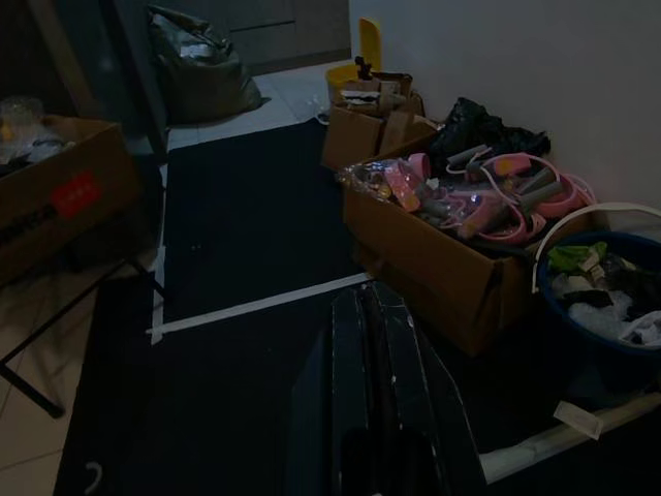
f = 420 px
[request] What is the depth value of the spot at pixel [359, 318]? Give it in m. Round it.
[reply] Around 0.09m.
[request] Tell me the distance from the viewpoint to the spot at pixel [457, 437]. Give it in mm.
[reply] Around 66mm.
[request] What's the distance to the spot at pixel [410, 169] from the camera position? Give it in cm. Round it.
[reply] Around 101cm.
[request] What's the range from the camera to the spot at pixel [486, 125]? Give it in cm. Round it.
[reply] Around 108cm.
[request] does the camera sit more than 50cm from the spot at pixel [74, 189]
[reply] Yes.
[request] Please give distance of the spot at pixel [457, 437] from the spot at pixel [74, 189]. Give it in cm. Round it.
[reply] Around 99cm.
